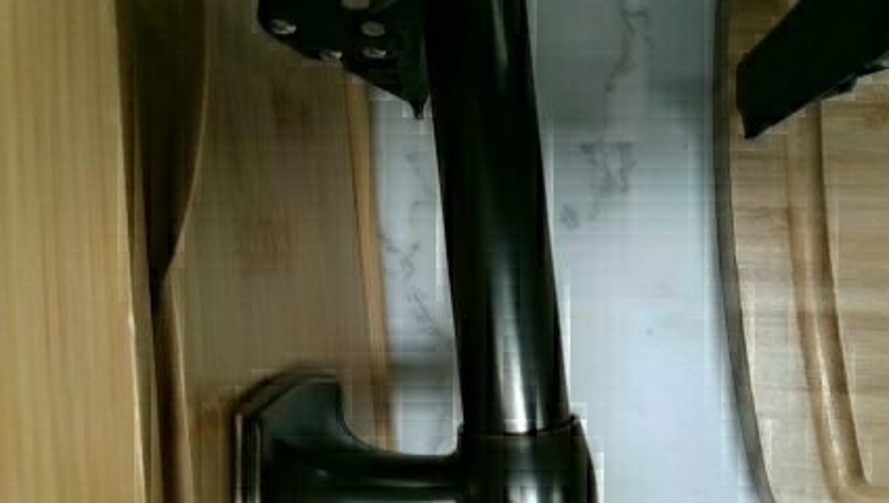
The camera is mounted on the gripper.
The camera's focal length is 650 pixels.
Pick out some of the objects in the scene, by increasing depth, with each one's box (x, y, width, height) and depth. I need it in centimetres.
- light wooden board: [0, 0, 161, 503], 9.3 cm
- wooden cutting board: [0, 0, 388, 503], 10.9 cm
- light wooden board: [155, 0, 233, 503], 14.0 cm
- wooden cutting board: [715, 0, 174, 503], 18.4 cm

